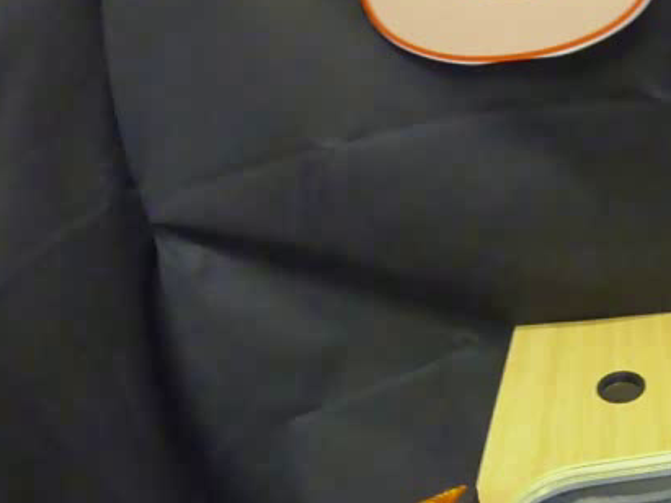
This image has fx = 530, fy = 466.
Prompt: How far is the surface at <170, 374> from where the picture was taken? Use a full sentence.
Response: From the viewpoint of this photo, the surface at <170, 374> is 68.2 cm away.

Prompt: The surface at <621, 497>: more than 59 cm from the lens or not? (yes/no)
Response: no

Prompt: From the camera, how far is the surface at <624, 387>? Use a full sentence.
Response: The camera is separated from the surface at <624, 387> by 50.9 cm.

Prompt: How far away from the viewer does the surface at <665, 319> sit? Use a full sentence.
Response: The range from the camera to the surface at <665, 319> is 58.2 cm.

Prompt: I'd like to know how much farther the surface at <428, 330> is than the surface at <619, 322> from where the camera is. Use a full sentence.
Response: The offset in depth of the surface at <428, 330> relative to the surface at <619, 322> is 10.0 cm.

